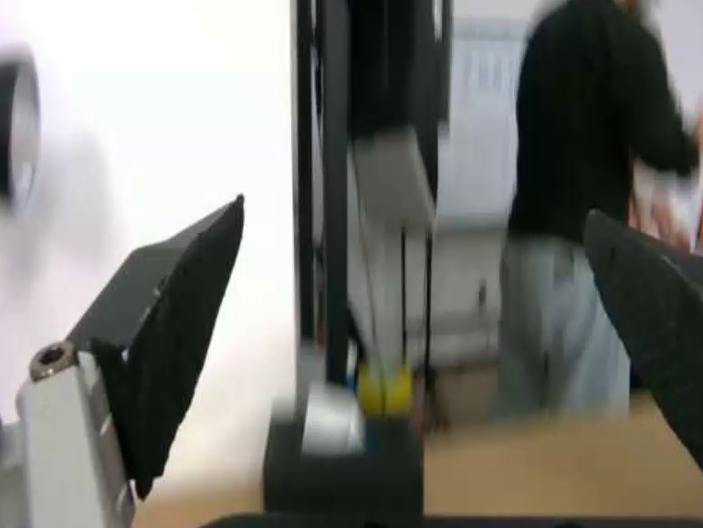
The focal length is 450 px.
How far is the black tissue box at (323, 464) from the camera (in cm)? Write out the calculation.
Actual size ~ 19.5 cm
Opposite edges: (264, 463), (422, 468)
Size in pixels = sqrt((422 - 264)**2 + (468 - 463)**2) = 158 px
Depth = focal length * actual size / size in pixels = 450 * 19.5 / 158 = 55.5 cm
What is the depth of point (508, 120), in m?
2.712
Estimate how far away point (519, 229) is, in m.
1.274
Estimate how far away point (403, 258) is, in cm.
269.6
